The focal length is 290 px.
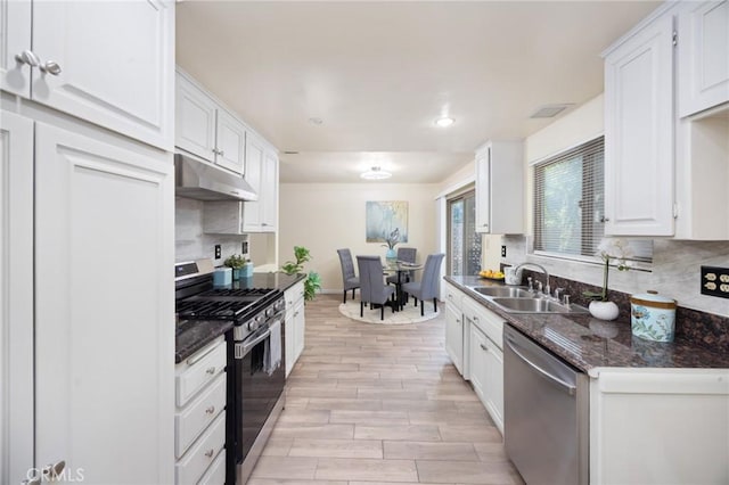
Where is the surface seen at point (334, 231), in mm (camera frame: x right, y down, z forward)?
(-666, -239, 6484)

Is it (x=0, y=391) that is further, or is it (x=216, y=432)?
(x=216, y=432)

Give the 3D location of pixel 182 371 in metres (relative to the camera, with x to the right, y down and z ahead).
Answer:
(-0.71, 0.51, 1.15)

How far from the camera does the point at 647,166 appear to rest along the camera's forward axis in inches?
51.2

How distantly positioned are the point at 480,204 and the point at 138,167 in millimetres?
2969

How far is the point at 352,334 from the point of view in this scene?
157 inches

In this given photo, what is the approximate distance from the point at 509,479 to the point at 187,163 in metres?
2.54

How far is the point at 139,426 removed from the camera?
934mm

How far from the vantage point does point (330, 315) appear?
15.8 ft

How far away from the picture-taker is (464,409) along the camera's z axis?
2.29 metres

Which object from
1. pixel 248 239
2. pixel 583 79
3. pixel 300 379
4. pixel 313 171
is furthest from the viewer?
pixel 313 171

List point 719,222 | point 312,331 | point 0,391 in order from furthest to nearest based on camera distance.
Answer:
point 312,331
point 719,222
point 0,391

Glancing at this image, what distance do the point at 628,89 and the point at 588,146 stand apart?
873mm

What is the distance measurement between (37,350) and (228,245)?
2.29 m

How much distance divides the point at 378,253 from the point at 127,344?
5.65m

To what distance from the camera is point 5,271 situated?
593 millimetres

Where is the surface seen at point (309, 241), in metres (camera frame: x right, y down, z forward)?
(-1.22, -0.01, 6.49)

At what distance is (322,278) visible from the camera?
21.2ft

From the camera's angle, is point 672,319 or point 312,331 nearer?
point 672,319

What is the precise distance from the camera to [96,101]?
2.62ft

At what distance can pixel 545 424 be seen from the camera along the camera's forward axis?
4.43 feet

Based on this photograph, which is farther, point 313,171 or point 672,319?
point 313,171

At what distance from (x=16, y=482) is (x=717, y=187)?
231cm
